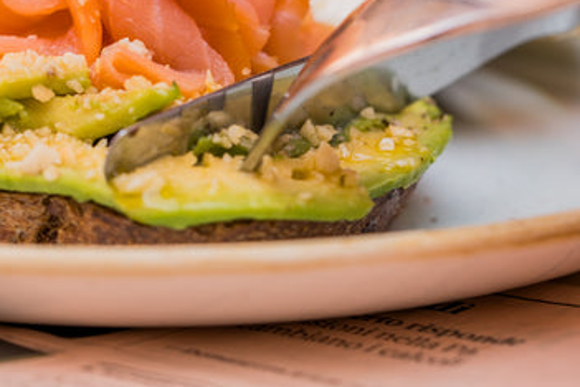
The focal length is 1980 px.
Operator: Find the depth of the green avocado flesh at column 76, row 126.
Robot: Close to 353 millimeters.
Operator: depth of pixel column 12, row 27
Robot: Approximately 390 millimeters.
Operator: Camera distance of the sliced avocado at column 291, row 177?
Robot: Looks like 344 millimeters.
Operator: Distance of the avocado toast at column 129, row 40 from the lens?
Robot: 372 millimeters from the camera.
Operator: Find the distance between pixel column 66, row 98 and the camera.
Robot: About 359 millimeters from the camera.
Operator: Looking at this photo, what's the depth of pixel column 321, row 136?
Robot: The depth is 359 millimeters.
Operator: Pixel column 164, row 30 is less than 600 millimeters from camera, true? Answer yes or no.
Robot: yes
